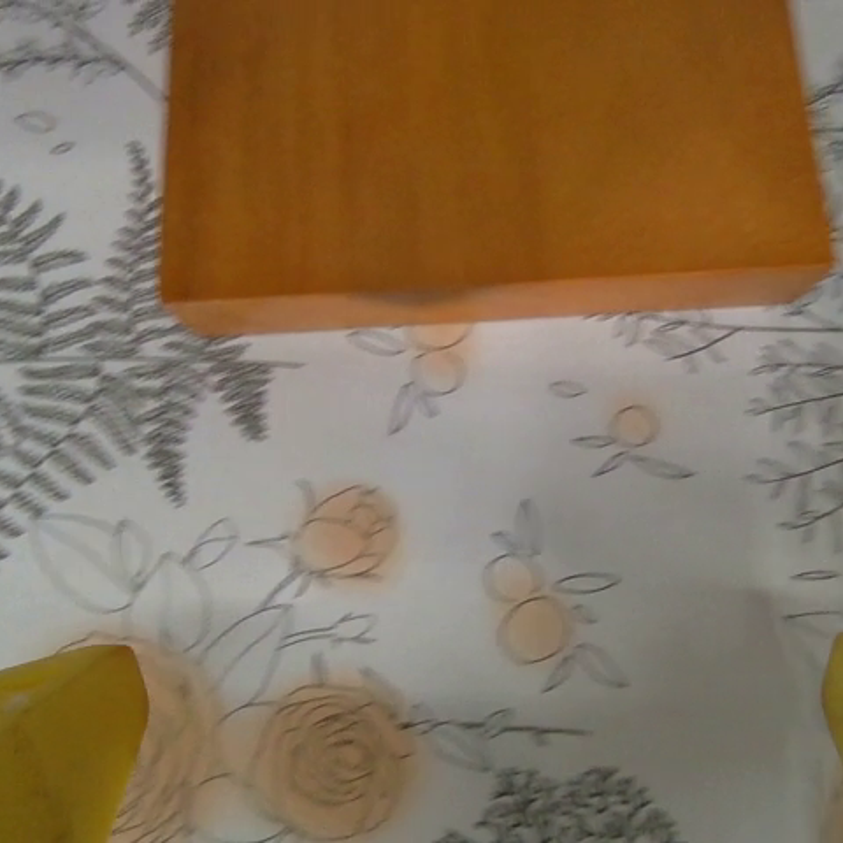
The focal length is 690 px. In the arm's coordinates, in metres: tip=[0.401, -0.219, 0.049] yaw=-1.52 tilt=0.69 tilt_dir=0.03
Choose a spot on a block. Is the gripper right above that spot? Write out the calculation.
Block: at (489, 158)
Going straight down, the gripper lands at: (480, 652)
Error right in the image: about 0.003 m
Error up in the image: about 0.087 m
Image right, in the arm's axes = (cos(yaw), sin(yaw)) = (cos(-1.52), sin(-1.52)) = (0.051, -0.999)
Image up, in the arm's axes = (-sin(yaw), cos(yaw)) = (0.999, 0.051)
Move = error right * image right + error up * image up = 0.003 * (0.051, -0.999) + 0.087 * (0.999, 0.051) = (0.087, 0.001) m
New position = tip + move = (0.401, -0.219) + (0.087, 0.001) = (0.488, -0.218) m
Distance to move = sqrt(0.087^2 + 0.001^2) = 0.087 m
Lined up (within 0.02 m)? 0.087 >= 0.02, so no
